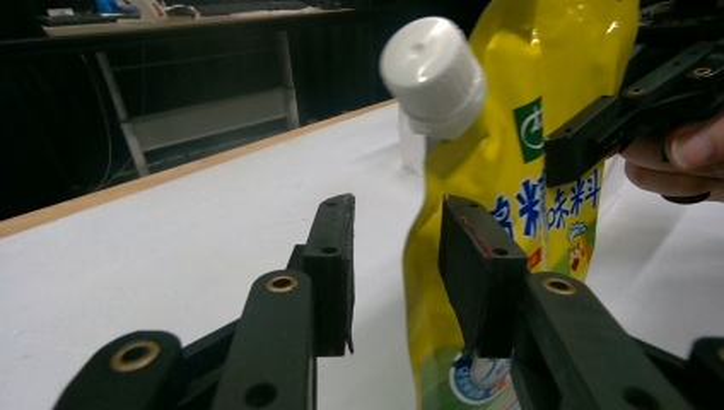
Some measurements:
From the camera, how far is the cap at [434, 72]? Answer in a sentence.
The cap at [434, 72] sits about 3.8 inches away.

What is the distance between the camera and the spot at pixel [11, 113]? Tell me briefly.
Maybe 49.4 inches.

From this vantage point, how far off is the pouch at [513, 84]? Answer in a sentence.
I'd estimate 5.4 inches.

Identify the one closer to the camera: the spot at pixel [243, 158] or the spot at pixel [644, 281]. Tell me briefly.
The spot at pixel [644, 281], it seems.

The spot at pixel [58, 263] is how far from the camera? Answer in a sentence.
I'd say 12.4 inches.

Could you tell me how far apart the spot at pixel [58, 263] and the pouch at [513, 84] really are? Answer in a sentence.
It's about 14.8 inches.

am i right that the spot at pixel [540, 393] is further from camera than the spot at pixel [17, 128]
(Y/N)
N.

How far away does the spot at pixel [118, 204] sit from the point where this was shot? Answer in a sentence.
The camera is 15.7 inches from the spot at pixel [118, 204].

